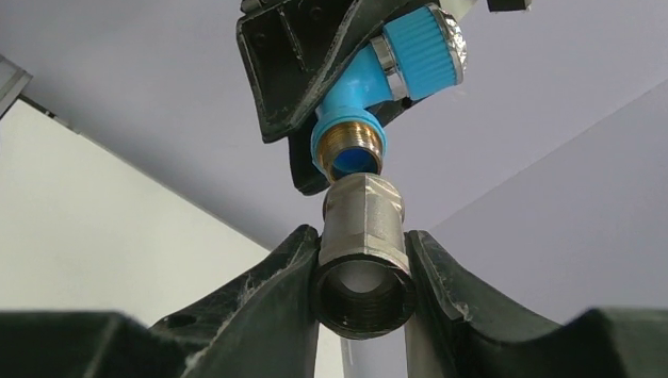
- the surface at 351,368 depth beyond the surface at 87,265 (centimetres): 32.0
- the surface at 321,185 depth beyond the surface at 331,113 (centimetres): 3.0
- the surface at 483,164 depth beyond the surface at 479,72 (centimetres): 14.0
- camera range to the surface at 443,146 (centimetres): 86.6
